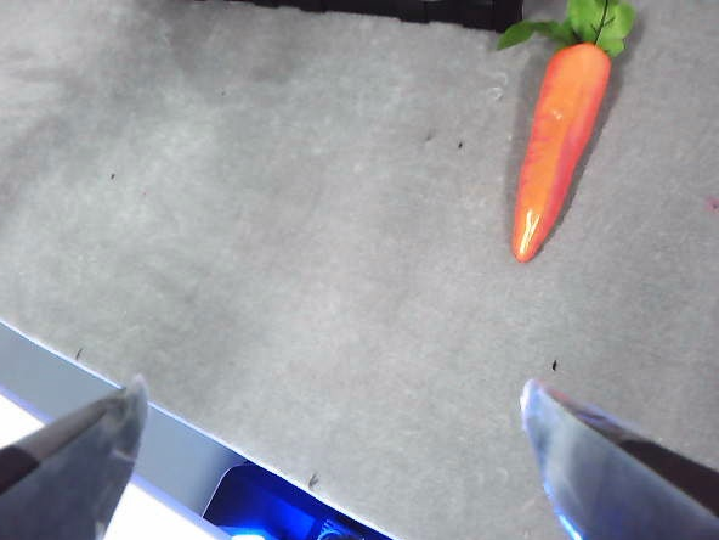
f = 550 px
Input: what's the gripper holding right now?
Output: the gripper isn't holding anything, its fingers are open and empty.
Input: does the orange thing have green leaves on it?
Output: yes, at the top end
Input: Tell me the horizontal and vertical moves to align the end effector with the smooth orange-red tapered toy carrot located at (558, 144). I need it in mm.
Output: Right: 133 millimeters and up: 34 millimeters.
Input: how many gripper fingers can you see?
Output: two fingers
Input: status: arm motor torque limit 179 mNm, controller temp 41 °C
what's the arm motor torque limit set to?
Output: the arm motor torque limit is 179 mNm.
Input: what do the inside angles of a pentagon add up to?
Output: the inside angles of a pentagon add up to 540 degrees.
